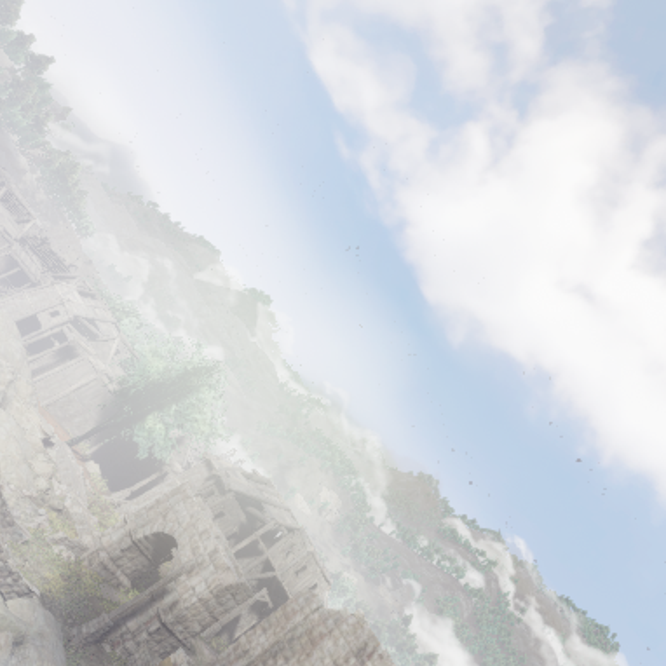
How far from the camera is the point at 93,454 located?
56.6 metres

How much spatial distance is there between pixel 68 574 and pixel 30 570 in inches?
96.8

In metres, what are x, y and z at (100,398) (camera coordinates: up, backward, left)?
(-6.04, -55.54, 20.69)

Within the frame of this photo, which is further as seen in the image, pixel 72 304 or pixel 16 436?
pixel 72 304

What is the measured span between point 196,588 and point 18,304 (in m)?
46.8

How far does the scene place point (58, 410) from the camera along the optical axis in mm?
53961

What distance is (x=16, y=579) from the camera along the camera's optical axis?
25337mm

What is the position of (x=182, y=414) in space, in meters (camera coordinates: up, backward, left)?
(-6.97, -50.53, 12.31)

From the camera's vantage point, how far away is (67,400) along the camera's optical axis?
54066 millimetres

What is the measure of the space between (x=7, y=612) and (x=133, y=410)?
27201 millimetres

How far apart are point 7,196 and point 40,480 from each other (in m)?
56.7

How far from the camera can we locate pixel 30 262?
77.5 metres

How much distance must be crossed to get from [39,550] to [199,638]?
13.4 meters

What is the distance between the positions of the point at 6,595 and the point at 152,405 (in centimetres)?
2582

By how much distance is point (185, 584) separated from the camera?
29.3m

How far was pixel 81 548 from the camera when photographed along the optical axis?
3219 cm

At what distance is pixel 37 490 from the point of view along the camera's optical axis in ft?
115

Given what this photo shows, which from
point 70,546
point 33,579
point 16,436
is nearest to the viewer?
point 33,579

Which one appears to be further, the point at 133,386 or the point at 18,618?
the point at 133,386

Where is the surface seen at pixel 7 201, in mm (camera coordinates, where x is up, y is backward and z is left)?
(17094, -80193, 41092)

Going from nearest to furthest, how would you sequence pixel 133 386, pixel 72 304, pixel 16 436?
pixel 16 436 → pixel 133 386 → pixel 72 304

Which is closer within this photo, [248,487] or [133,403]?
[248,487]

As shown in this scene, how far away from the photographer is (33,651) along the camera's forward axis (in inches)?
928
